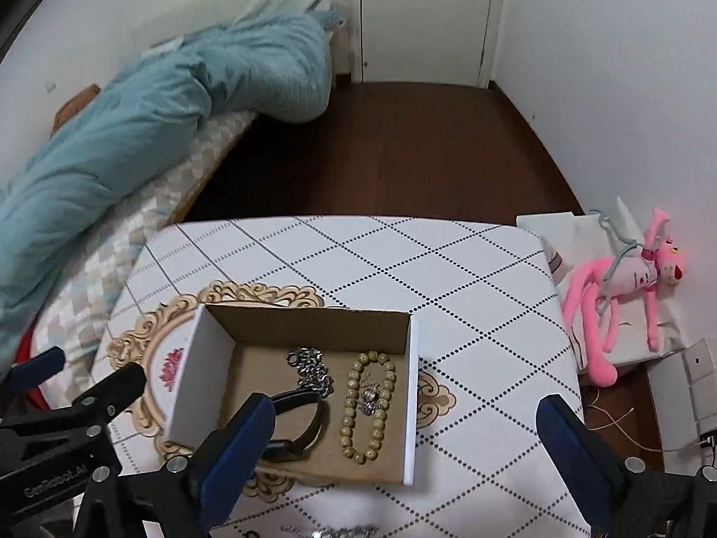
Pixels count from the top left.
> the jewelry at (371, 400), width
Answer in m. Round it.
Roughly 0.04 m.
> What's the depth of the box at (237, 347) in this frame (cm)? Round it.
Roughly 28 cm.
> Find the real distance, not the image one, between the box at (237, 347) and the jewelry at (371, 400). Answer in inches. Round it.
Roughly 6 in.
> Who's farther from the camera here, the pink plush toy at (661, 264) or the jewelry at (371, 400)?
The pink plush toy.
